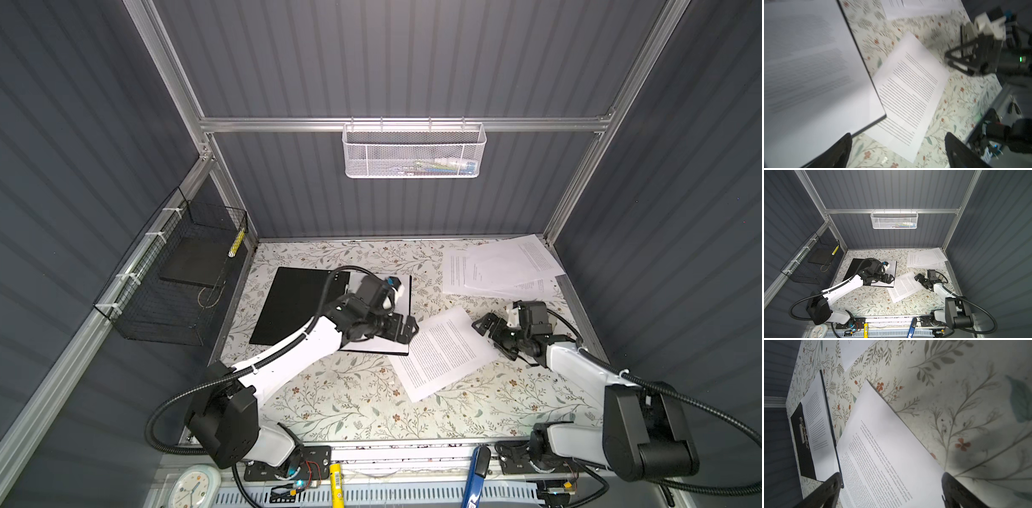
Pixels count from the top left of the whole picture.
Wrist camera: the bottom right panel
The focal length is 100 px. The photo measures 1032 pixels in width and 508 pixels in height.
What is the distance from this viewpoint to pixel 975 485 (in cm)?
10.2

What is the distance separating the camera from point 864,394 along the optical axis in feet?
0.579

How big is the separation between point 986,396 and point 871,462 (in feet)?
0.592

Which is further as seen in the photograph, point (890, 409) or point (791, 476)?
point (791, 476)

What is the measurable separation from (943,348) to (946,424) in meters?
0.072

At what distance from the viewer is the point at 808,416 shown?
35.7 cm

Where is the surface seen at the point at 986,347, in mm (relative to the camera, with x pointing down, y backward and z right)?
(-59, -86, 73)

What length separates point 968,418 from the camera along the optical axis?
98mm

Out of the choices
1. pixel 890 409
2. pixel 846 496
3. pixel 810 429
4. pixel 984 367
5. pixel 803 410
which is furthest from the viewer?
pixel 803 410

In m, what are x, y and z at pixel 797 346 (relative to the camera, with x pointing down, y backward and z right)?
(-0.303, -0.387, -0.421)

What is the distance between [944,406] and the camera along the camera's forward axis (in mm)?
108

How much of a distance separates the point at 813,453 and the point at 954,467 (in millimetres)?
456

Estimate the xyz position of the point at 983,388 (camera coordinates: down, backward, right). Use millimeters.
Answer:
(-28, -90, 73)

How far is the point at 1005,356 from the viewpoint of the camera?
0.081 meters

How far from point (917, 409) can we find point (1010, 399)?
7.7cm

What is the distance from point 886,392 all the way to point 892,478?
12.5cm

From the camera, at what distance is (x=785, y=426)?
2.007 ft

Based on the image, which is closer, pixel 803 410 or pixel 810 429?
pixel 810 429

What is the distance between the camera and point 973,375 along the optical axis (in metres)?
0.093

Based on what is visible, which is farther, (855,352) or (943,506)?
(855,352)

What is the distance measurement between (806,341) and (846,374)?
274 millimetres

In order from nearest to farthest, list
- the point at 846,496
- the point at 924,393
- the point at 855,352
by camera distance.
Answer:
the point at 924,393 < the point at 855,352 < the point at 846,496

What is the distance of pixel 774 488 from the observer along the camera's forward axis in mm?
517
